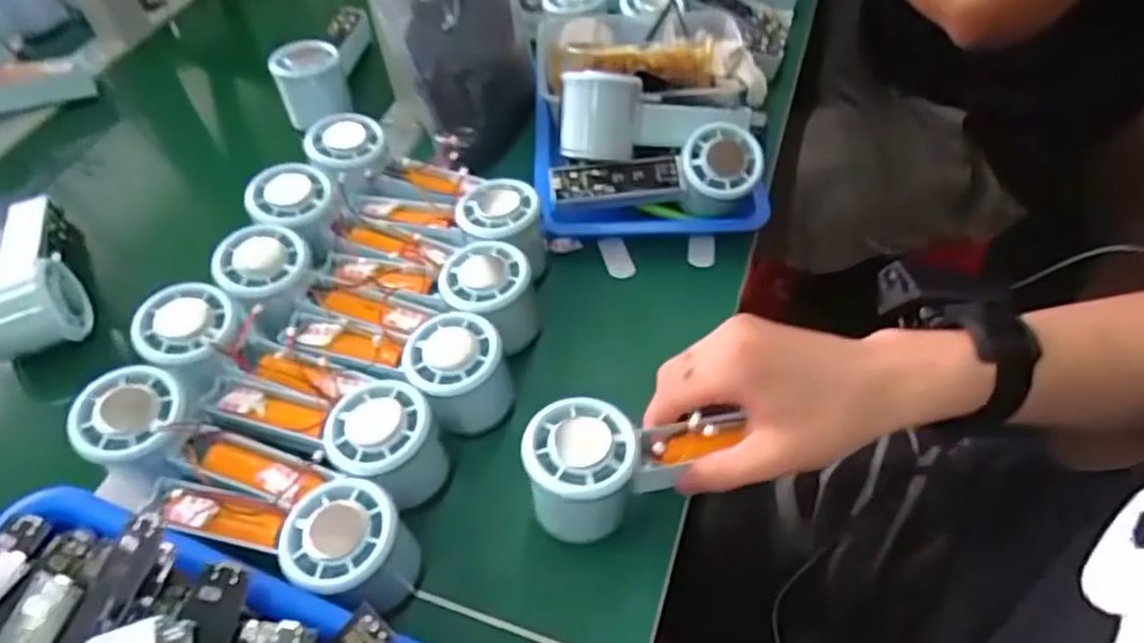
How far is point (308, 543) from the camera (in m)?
0.347
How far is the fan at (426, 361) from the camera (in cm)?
43.0
